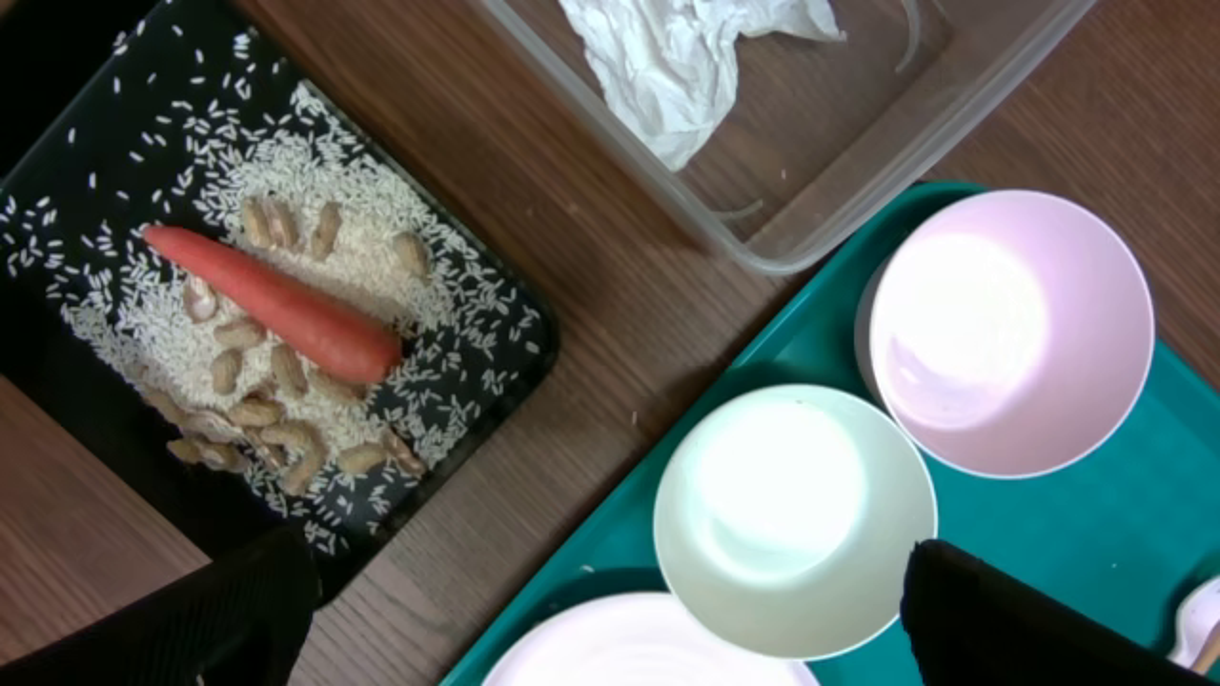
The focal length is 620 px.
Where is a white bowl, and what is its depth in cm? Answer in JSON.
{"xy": [793, 517], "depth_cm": 29.6}
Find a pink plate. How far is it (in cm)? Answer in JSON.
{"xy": [624, 641], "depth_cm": 30.6}
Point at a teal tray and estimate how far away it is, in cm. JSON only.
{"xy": [1098, 532], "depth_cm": 30.6}
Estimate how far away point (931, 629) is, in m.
0.088
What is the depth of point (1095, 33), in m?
0.294
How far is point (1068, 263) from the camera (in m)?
0.267
